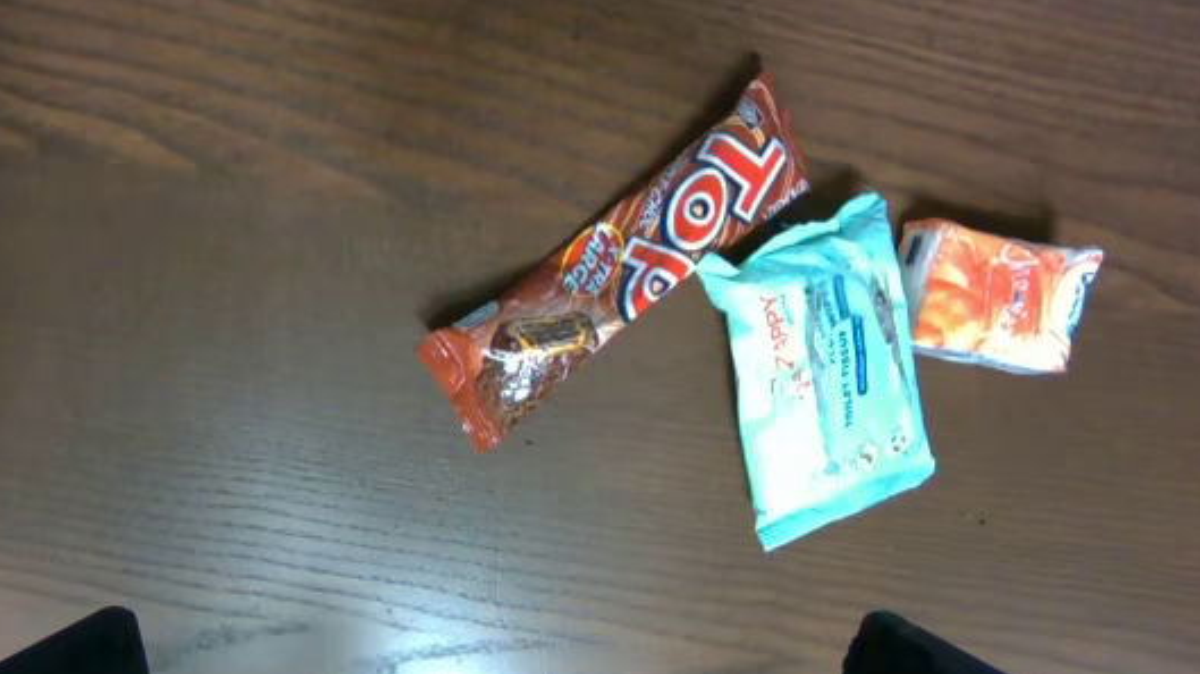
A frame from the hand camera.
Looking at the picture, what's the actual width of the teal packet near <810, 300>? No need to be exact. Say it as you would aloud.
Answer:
Sixty-nine millimetres
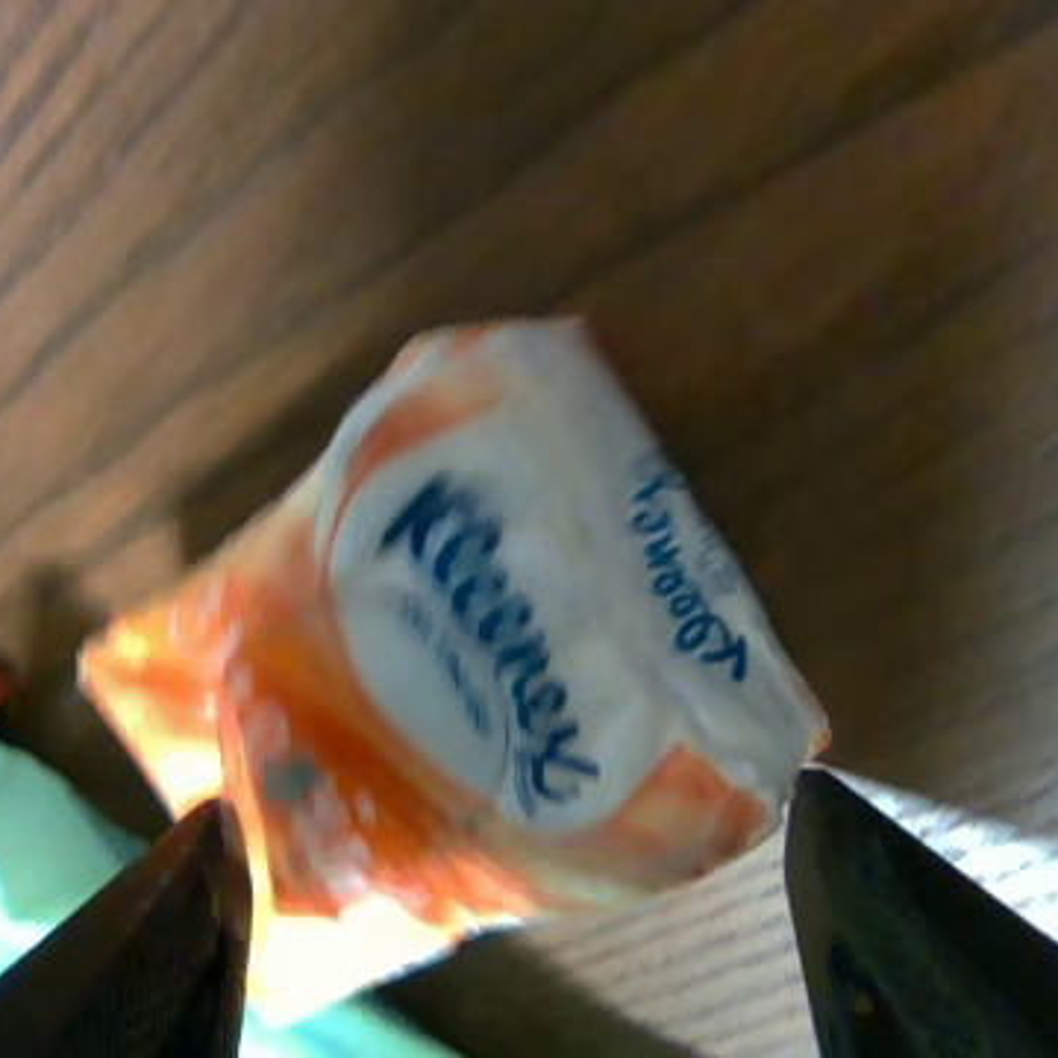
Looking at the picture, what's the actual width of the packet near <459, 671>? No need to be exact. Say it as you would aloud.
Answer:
Forty-five millimetres
